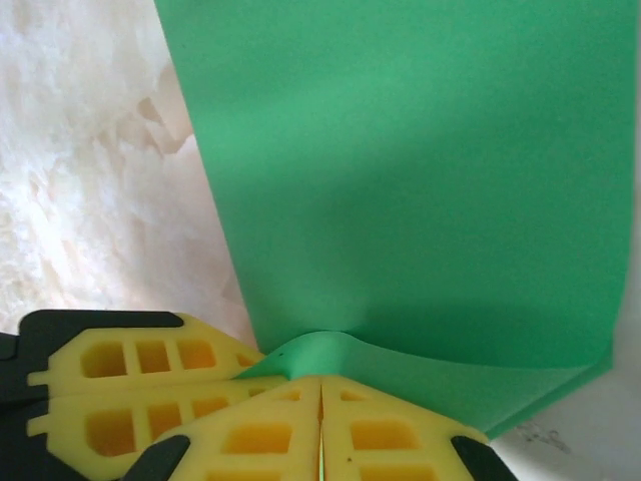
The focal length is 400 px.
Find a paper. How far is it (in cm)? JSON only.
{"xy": [419, 160], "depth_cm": 7.8}
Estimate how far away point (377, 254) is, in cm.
9.0
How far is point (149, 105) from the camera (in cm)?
13.1
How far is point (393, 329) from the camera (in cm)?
9.2
